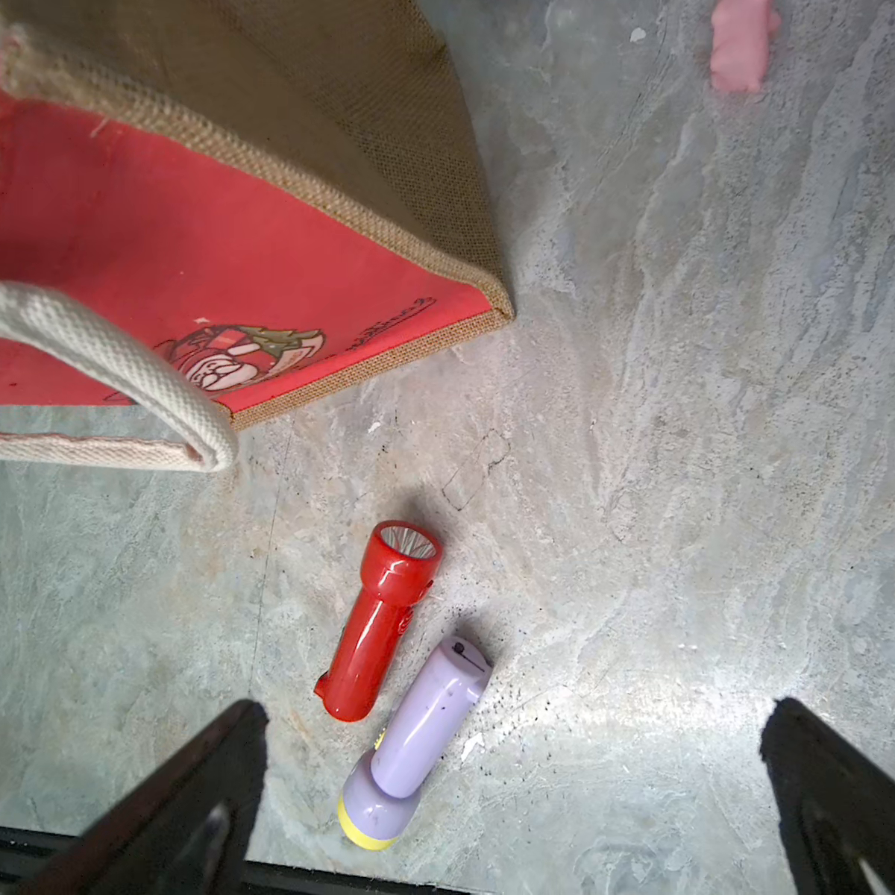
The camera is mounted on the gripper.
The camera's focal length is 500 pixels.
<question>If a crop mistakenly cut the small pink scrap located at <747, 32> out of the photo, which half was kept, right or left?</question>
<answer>left</answer>
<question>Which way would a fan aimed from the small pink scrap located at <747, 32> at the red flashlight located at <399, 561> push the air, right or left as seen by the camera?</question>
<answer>left</answer>
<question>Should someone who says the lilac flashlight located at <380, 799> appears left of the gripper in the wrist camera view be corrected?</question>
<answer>no</answer>
